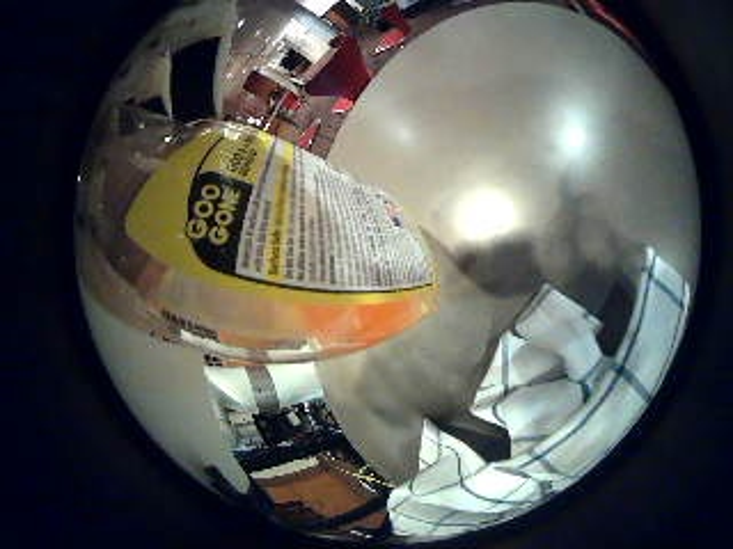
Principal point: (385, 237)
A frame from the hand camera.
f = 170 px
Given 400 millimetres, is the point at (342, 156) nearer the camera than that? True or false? True.
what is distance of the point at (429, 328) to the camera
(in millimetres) 131 millimetres.
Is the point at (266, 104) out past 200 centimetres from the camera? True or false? True.
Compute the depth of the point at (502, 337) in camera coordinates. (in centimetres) 8.3 centimetres.
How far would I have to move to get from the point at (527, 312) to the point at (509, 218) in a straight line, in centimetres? 6.9 centimetres.
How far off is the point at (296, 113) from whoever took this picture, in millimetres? 3314 millimetres.
